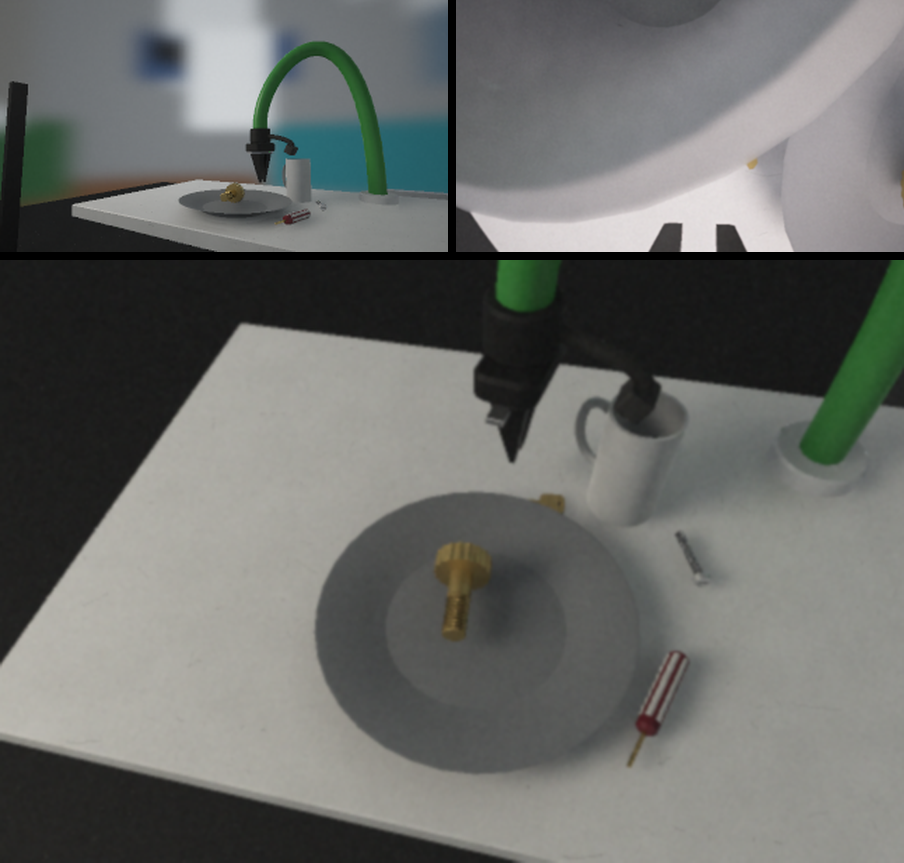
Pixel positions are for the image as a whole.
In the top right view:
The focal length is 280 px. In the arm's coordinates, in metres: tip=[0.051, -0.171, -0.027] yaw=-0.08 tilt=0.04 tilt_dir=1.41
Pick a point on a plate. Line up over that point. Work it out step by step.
Plate: pixel (891, 129)
Where the gripper would land: (700, 173)
Gap right in the picture ≈ 0.105 m
Gap up in the picture ≈ 0.031 m
Picture right, in the arm's axes = (cos(yaw), sin(yaw)) = (cos(-0.08), sin(-0.08)) = (0.997, -0.080)
Picture up, in the arm's axes = (-sin(yaw), cos(yaw)) = (0.080, 0.997)
Move = gap right × picture right + gap up × picture up = 0.105 × (0.997, -0.080) + 0.031 × (0.080, 0.997) = (0.107, 0.023) m
Target = tip + move = (0.051, -0.171) + (0.107, 0.023) = (0.158, -0.148) m
Length of the move = √(0.107² + 0.023²) = 0.109 m
Lined up before moving (within 0.02 m)? 0.109 ≥ 0.02, so no
